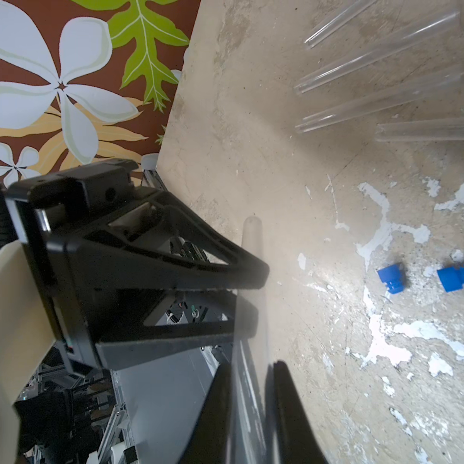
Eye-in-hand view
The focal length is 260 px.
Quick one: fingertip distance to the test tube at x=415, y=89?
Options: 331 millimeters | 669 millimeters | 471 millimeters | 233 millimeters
233 millimeters
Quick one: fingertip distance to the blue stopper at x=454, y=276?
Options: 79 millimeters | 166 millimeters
166 millimeters
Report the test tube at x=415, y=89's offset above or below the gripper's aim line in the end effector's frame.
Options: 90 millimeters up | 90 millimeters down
90 millimeters up
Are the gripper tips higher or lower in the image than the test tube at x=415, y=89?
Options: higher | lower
lower
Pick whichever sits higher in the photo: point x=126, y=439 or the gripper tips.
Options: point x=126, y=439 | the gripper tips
the gripper tips
